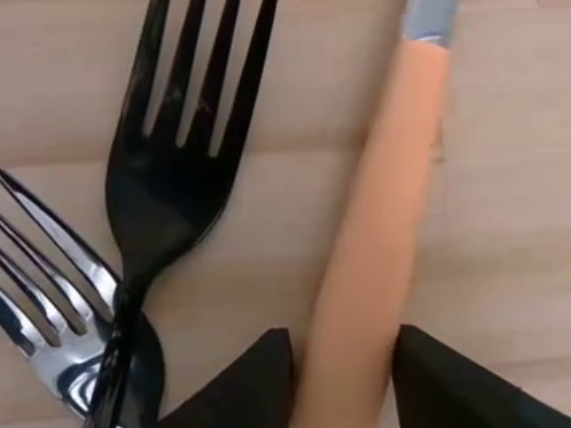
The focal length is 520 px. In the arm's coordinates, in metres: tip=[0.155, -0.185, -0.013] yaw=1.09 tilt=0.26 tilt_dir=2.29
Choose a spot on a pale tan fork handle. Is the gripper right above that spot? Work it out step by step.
Pale tan fork handle: pixel (373, 205)
Where the gripper would land: (348, 342)
Offset right in the picture ≈ 0.002 m
Offset up in the picture ≈ 0.029 m
Picture right, in the arm's axes = (cos(yaw), sin(yaw)) = (cos(1.09), sin(1.09)) = (0.462, 0.887)
Picture up, in the arm's axes = (-sin(yaw), cos(yaw)) = (-0.887, 0.462)
Move = offset right * picture right + offset up * picture up = 0.002 * (0.462, 0.887) + 0.029 * (-0.887, 0.462) = (-0.025, 0.015) m
New position = tip + move = (0.155, -0.185) + (-0.025, 0.015) = (0.130, -0.170) m
Length of the move = sqrt((-0.025)^2 + 0.015^2) = 0.029 m
Lined up (within 0.02 m)? 0.029 >= 0.02, so no
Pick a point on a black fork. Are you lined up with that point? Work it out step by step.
Black fork: pixel (172, 140)
Where the gripper would land: (348, 342)
Offset right in the picture ≈ -0.035 m
Offset up in the picture ≈ 0.041 m
Picture right, in the arm's axes = (cos(yaw), sin(yaw)) = (cos(1.09), sin(1.09)) = (0.462, 0.887)
Picture up, in the arm's axes = (-sin(yaw), cos(yaw)) = (-0.887, 0.462)
Move = offset right * picture right + offset up * picture up = -0.035 * (0.462, 0.887) + 0.041 * (-0.887, 0.462) = (-0.053, -0.012) m
New position = tip + move = (0.155, -0.185) + (-0.053, -0.012) = (0.102, -0.197) m
Length of the move = sqrt((-0.053)^2 + (-0.012)^2) = 0.054 m
Lined up (within 0.02 m)? 0.054 >= 0.02, so no
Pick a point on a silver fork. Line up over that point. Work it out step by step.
Silver fork: pixel (73, 361)
Where the gripper would land: (348, 342)
Offset right in the picture ≈ -0.055 m
Offset up in the picture ≈ -0.002 m
Picture right, in the arm's axes = (cos(yaw), sin(yaw)) = (cos(1.09), sin(1.09)) = (0.462, 0.887)
Picture up, in the arm's axes = (-sin(yaw), cos(yaw)) = (-0.887, 0.462)
Move = offset right * picture right + offset up * picture up = -0.055 * (0.462, 0.887) + (-0.002) * (-0.887, 0.462) = (-0.024, -0.050) m
New position = tip + move = (0.155, -0.185) + (-0.024, -0.050) = (0.131, -0.235) m
Length of the move = sqrt((-0.024)^2 + (-0.050)^2) = 0.055 m
Lined up already (within 0.02 m)? 0.055 >= 0.02, so no
